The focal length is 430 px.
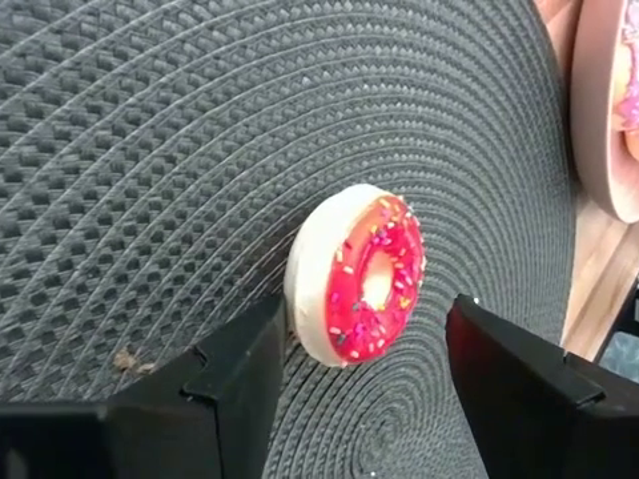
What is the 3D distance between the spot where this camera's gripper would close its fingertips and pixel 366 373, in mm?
51

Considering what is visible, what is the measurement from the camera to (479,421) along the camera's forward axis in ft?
0.273

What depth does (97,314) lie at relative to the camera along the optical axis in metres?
0.089

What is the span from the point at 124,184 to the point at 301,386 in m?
0.079

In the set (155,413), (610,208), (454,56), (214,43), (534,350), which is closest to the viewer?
(155,413)

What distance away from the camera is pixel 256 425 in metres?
0.077

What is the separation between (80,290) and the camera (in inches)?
3.37

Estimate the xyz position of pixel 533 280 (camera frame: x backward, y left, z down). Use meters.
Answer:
(-0.236, -0.120, 0.023)

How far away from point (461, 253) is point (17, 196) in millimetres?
152

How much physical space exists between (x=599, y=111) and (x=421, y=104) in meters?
0.111

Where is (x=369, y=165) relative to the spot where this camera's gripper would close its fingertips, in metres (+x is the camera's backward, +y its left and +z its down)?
(-0.022, -0.001, -0.043)

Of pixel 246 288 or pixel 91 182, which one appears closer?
pixel 91 182

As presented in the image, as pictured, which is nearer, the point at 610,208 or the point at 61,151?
the point at 61,151

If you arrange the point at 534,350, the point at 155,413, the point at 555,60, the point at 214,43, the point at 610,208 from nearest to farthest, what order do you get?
the point at 155,413
the point at 534,350
the point at 214,43
the point at 555,60
the point at 610,208

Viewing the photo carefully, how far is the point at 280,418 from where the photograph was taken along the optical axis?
0.129m

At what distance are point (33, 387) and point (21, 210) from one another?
0.113 feet

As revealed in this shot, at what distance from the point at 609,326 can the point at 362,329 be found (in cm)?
38.8

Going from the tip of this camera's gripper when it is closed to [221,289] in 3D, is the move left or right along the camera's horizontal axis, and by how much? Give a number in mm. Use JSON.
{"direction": "left", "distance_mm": 38}

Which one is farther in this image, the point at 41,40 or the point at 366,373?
the point at 366,373

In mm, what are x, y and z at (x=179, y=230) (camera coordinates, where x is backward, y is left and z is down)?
(-96, 31, -2)

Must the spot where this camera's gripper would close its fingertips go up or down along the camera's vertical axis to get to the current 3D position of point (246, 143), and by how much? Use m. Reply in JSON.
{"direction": "up", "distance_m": 0.043}

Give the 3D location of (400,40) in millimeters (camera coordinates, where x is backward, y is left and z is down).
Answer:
(-128, -24, -60)

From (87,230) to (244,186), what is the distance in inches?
1.39

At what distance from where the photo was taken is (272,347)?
0.087 m

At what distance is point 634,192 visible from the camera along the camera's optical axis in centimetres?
27.8

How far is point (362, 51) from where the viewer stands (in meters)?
0.120

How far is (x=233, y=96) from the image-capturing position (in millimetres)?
98
